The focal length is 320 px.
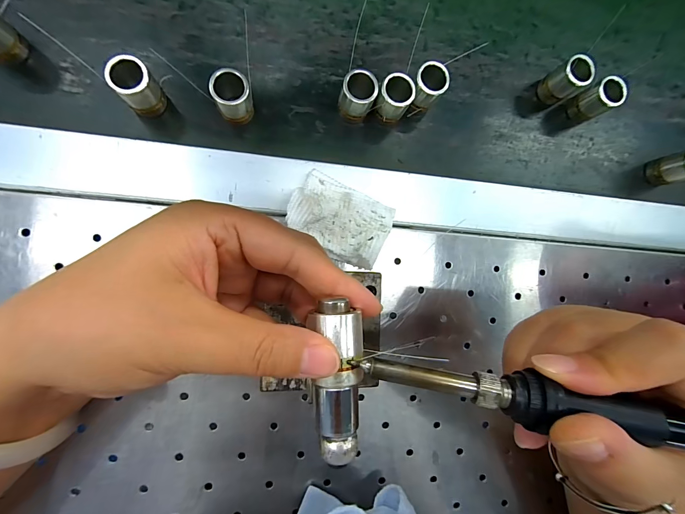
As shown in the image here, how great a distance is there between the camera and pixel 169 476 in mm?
210

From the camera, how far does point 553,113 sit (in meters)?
0.27

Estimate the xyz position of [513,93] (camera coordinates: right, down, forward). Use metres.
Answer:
(0.136, -0.131, 0.259)

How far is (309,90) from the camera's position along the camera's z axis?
233 mm

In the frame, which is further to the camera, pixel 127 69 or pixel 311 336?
pixel 127 69

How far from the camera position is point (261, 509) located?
220 millimetres

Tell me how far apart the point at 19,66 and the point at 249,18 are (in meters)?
0.15

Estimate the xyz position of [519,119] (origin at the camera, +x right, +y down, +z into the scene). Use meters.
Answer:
(0.141, -0.110, 0.260)

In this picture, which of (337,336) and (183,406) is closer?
(337,336)

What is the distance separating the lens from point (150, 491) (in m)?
0.21

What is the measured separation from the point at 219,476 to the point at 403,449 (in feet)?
0.42

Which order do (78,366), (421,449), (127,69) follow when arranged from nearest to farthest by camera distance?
(78,366) → (127,69) → (421,449)

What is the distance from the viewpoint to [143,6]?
8.58 inches

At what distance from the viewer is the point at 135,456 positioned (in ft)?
0.68

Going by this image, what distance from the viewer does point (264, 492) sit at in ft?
0.72

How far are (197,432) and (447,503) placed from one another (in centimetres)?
18.8

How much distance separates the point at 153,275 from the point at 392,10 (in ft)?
0.83

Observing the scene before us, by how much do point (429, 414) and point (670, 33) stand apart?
0.40 m

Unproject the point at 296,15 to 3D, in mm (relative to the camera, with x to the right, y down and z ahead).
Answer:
(-33, -175, 235)

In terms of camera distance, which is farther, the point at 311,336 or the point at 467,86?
the point at 467,86

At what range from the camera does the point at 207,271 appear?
0.13 m

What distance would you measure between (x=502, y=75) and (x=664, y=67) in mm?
161

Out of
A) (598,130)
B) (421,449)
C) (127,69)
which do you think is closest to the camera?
(127,69)
